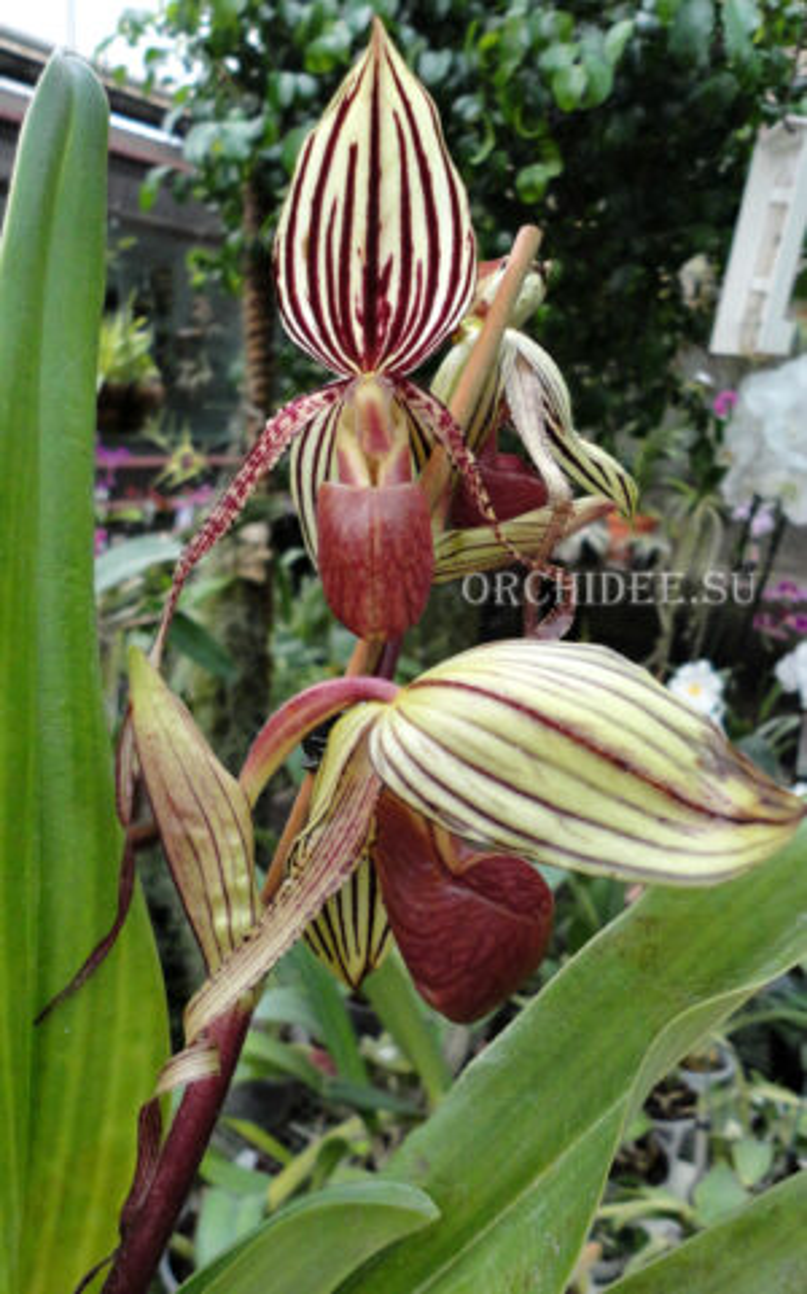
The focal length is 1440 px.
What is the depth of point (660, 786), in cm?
19.1
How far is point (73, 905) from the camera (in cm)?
24.0
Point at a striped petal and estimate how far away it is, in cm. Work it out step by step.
Position in the image: (375, 227)
Opposite edges: (364, 372), (380, 25)
Size in the image = √((380 − 364)² + (372 − 25)²) = 347 px
Physical size ≈ 5.3 cm
Distance from the camera = focal length × physical size ÷ size in the image = 1440 × 5.3 ÷ 347 = 22.0 cm
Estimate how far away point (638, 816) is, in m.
0.190
